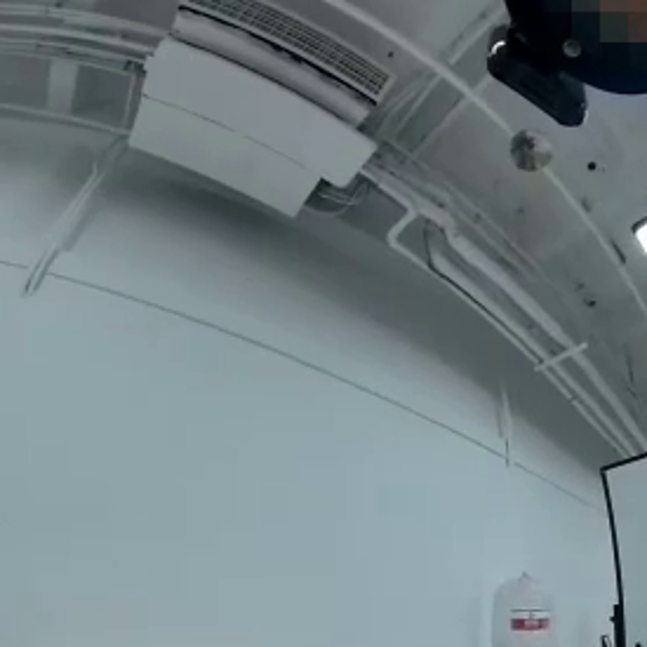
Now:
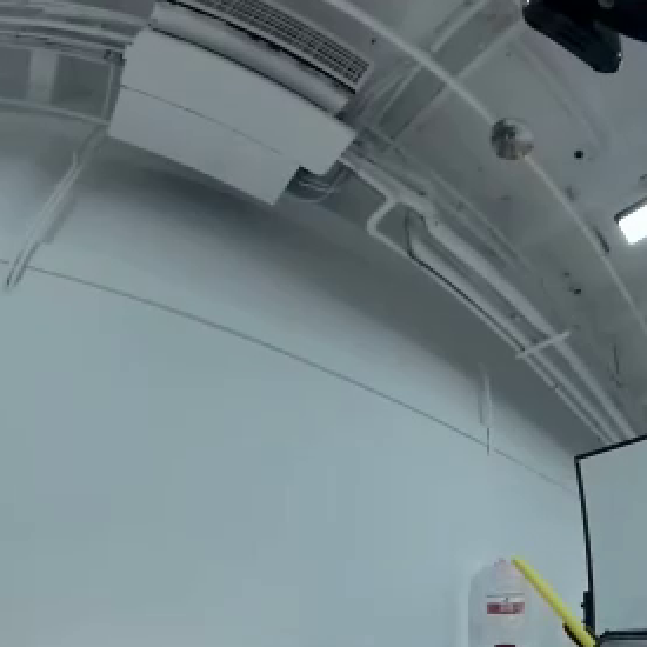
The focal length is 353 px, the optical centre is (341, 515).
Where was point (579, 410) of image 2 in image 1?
[597, 422]
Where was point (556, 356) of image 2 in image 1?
[573, 368]
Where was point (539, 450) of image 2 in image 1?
[557, 463]
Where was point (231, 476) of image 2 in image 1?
[255, 488]
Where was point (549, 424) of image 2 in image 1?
[565, 437]
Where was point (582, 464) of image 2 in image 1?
[608, 475]
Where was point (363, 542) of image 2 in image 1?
[387, 556]
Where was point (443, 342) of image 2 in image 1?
[461, 354]
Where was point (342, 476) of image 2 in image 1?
[365, 489]
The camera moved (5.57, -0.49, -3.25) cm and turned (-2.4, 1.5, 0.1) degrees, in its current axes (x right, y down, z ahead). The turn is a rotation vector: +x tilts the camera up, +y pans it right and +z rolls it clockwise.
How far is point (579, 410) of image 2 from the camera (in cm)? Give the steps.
Same point in image 1: (597, 422)
Lens distortion: too large to triangulate
Depth ≈ 253.8 cm
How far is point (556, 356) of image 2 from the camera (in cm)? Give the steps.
Same point in image 1: (573, 368)
Lens distortion: too large to triangulate
Depth ≈ 211.0 cm
